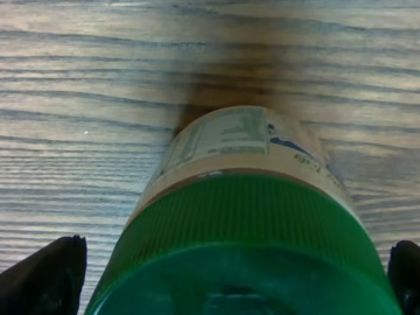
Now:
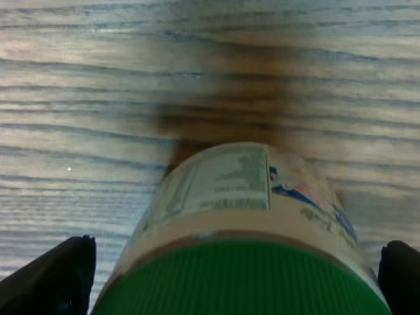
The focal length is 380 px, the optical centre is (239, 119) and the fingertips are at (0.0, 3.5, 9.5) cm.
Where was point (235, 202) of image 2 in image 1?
[238, 149]
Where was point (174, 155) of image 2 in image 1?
[181, 119]
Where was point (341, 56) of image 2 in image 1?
[332, 27]
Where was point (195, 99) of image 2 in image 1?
[201, 67]
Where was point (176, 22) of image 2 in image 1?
out of view
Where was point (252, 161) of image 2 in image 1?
[252, 119]
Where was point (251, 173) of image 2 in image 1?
[252, 128]
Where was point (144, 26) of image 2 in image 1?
[153, 0]
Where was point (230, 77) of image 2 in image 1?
[232, 46]
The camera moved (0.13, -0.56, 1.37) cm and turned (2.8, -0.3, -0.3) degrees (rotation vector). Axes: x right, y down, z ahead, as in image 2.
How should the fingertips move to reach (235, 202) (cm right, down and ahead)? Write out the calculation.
Match in image 1: (238, 149)
Lens distortion: small
Without the rotation = (238, 149) rotated by (-2.8, 0.3, 0.3) degrees = (240, 168)
Parallax in y = 168 − 202 = -34 px
Pixels from centre = 168 − 119 = 49 px
Depth = (focal length × move down − pixels from centre × move ahead) / parallax = (380 × (-0.56) − 49 × 1.37) / (-34) = (-212.8 − 67.13) / (-34) = -279.93 / (-34) = 8.2 cm
Right of the camera = (x − centre x) × depth / focal length = (235 − 239) × 8.2 / 380 = -0.1 cm
Down from the camera = (y − centre y) × depth / focal length = (202 − 119) × 8.2 / 380 = 1.8 cm
From the fingertips = (right, down, depth) − fingertips = (-0.1, 1.8, 8.2) − (0.0, 3.5, 9.5) = (-0.1, -1.7, -1.3) cm
If I closed now, would that point be between the fingertips? no
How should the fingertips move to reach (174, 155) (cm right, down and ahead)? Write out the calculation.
Match in image 1: (181, 119)
Lens distortion: small
Without the rotation = (181, 119) rotated by (-2.8, 0.3, 0.3) degrees = (183, 137)
Parallax in y = 137 − 155 = -18 px
Pixels from centre = 137 − 119 = 18 px
Depth = (focal length × move down − pixels from centre × move ahead) / parallax = (380 × (-0.56) − 18 × 1.37) / (-18) = (-212.8 − 24.66) / (-18) = -237.46 / (-18) = 13.2 cm
Right of the camera = (x − centre x) × depth / focal length = (174 − 239) × 13.2 / 380 = -2.3 cm
Down from the camera = (y − centre y) × depth / focal length = (155 − 119) × 13.2 / 380 = 1.3 cm
From the fingertips = (right, down, depth) − fingertips = (-2.3, 1.3, 13.2) − (0.0, 3.5, 9.5) = (-2.3, -2.2, 3.7) cm
If I closed now, would that point be between the fingertips? no
